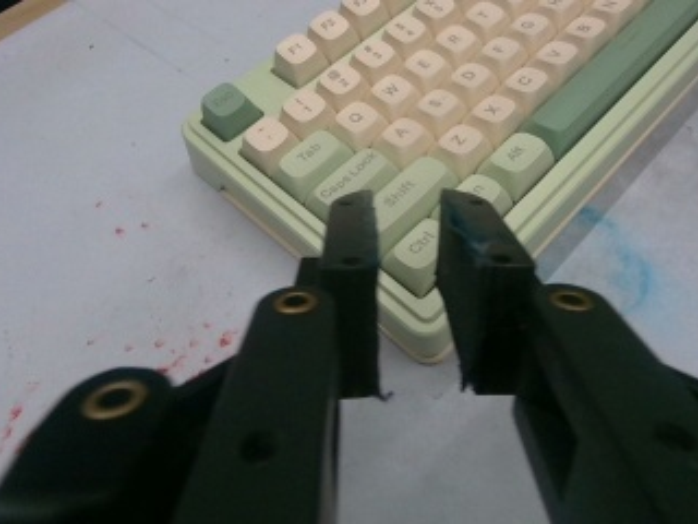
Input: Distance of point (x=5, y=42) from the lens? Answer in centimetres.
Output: 33.9
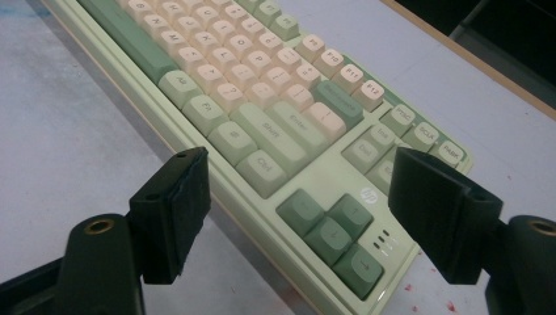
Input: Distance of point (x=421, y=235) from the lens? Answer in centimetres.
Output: 8.2
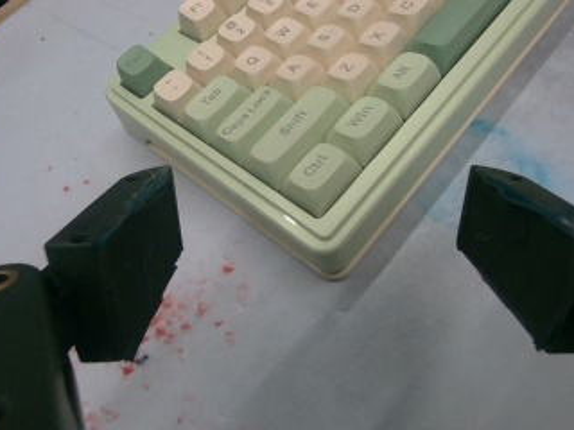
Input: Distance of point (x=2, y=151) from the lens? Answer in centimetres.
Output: 23.7
